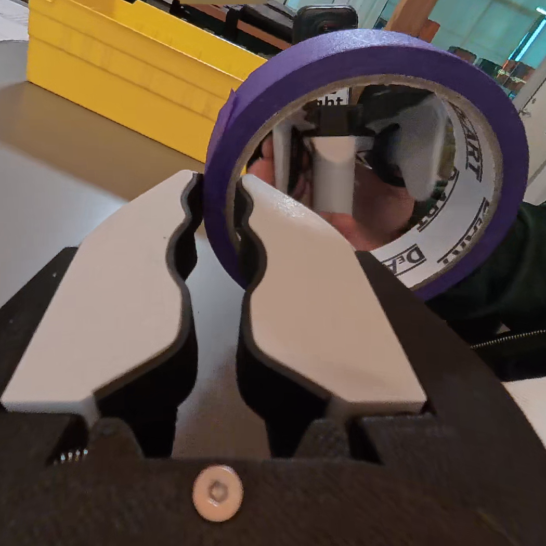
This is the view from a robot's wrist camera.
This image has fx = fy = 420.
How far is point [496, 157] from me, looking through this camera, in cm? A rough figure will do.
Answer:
13 centimeters
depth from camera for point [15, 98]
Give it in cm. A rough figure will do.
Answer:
37 centimeters
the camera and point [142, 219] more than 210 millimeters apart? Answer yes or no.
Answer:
no
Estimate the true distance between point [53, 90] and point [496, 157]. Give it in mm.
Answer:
446 millimeters
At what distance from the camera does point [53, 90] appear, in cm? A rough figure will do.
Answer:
41 centimeters
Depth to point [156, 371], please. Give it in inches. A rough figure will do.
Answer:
3 inches
